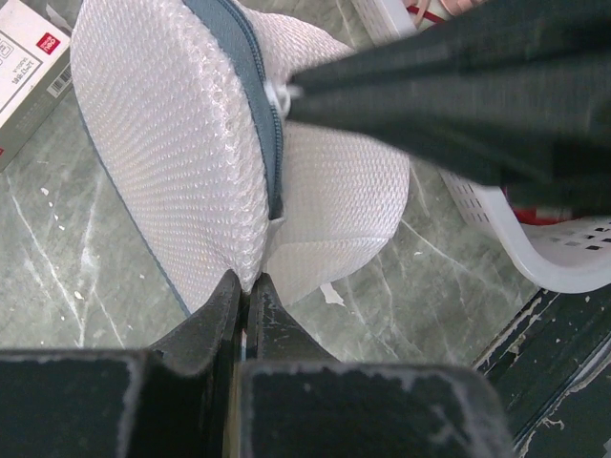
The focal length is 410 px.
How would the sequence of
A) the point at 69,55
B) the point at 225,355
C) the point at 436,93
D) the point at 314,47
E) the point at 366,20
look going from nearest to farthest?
the point at 225,355 < the point at 436,93 < the point at 314,47 < the point at 69,55 < the point at 366,20

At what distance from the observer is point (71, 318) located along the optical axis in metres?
0.288

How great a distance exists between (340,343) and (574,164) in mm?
228

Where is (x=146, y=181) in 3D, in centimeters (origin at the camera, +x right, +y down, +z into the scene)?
(-6.3, -1.9, 15.8)

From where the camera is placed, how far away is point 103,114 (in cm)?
15.9

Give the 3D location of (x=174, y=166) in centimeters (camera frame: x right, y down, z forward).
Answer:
(-4.5, -2.1, 13.8)

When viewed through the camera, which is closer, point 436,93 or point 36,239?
point 436,93

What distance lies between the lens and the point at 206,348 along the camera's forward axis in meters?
0.079

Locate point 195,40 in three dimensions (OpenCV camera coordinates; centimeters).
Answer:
(-3.0, -5.2, 11.1)

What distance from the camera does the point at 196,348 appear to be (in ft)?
0.257

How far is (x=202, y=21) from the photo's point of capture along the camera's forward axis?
0.112 meters

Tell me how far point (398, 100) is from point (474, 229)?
25.7 centimetres

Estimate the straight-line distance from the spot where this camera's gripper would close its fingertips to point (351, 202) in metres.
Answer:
0.046

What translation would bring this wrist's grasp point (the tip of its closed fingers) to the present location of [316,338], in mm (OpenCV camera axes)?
(28, 64, 164)

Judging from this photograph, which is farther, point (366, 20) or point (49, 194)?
point (366, 20)

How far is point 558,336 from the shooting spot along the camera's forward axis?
337 mm

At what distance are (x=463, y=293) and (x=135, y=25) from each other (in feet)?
0.961

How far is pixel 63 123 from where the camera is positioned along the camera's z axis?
298 mm

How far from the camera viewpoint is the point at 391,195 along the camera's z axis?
6.56 inches

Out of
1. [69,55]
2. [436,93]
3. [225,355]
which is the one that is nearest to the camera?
[225,355]

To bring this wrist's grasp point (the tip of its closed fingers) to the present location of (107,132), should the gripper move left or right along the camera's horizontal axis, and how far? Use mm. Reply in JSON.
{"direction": "left", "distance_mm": 62}

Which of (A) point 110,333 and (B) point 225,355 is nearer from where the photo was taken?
(B) point 225,355

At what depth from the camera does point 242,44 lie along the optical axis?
0.110 meters

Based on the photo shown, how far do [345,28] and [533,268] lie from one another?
0.750 feet

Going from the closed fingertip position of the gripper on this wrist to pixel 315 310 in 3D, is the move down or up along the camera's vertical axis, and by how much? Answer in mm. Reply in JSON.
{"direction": "down", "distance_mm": 43}

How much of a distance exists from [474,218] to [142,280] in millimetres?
244
